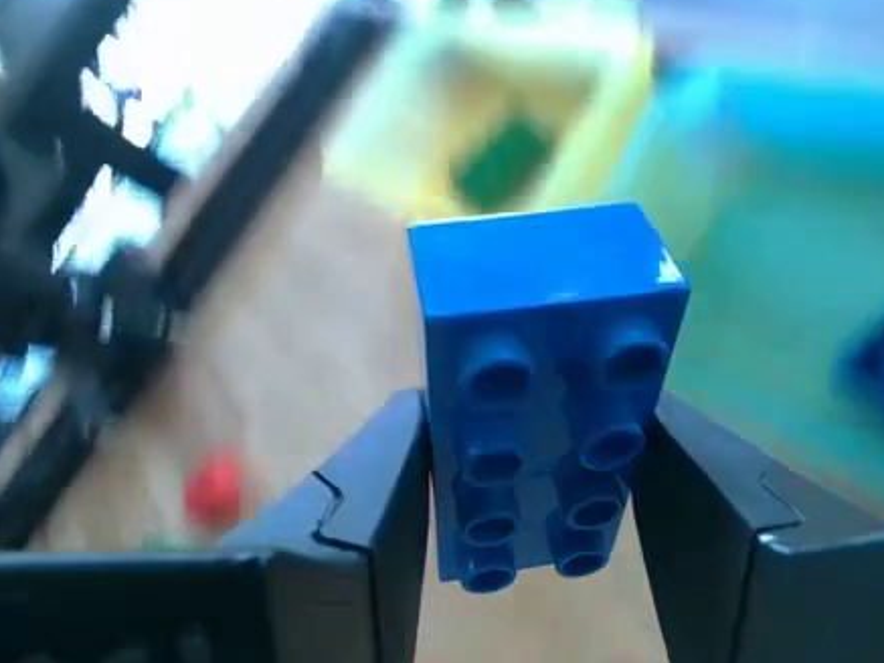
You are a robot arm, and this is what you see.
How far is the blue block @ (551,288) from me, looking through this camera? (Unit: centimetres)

About 7.3 cm from the camera.

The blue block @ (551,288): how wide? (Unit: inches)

My estimate is 1.1 in.

